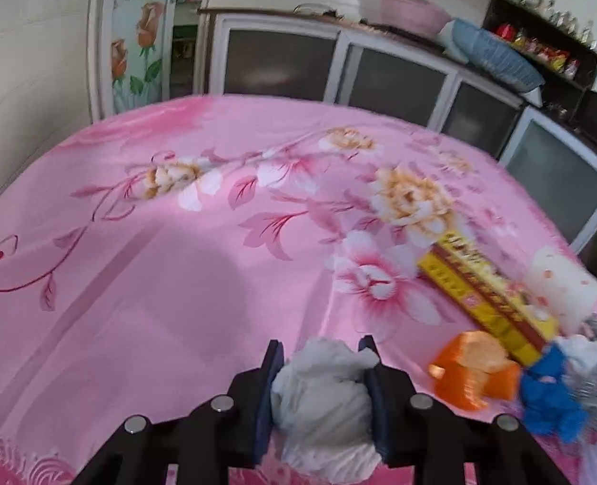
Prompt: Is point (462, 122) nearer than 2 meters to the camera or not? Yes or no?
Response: yes

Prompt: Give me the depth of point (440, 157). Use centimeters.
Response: about 43.4 centimeters

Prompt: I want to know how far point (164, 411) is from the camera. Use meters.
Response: about 0.115 meters

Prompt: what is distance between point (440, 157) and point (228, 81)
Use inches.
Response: about 32.0 inches

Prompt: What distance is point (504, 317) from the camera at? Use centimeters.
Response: about 16.2 centimeters

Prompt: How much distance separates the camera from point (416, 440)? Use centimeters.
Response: about 5.6 centimeters

